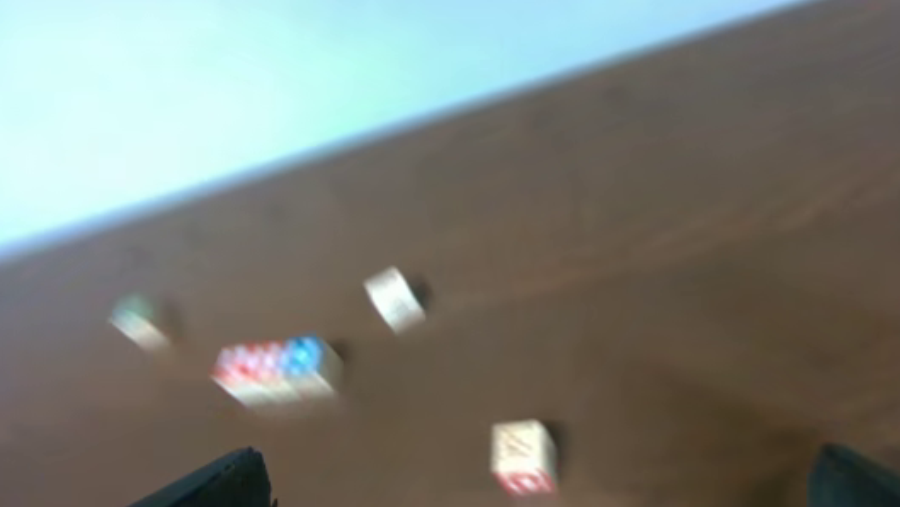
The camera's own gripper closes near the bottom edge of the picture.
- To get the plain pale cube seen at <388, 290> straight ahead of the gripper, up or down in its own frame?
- In the gripper's own frame, pointing straight at the plain pale cube seen at <388, 290> requires the gripper to move down.
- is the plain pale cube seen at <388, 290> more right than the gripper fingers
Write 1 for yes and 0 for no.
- 0
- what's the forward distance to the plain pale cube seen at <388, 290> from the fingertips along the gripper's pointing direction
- The plain pale cube seen at <388, 290> is 33.8 cm ahead.
